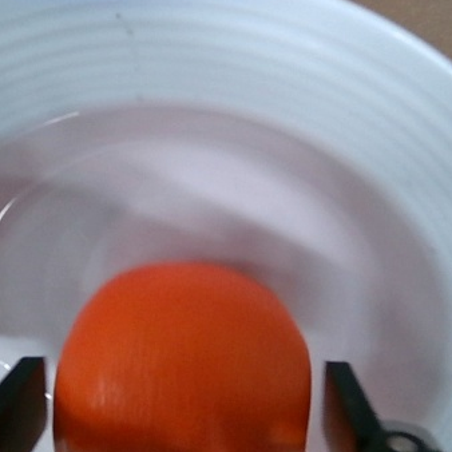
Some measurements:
Input: How far off are the gripper fingertips from the orange located at (182, 389)?
Output: 5.2 cm.
Input: Current distance from fingertips to the plate located at (82, 122)?
Output: 9.1 cm.
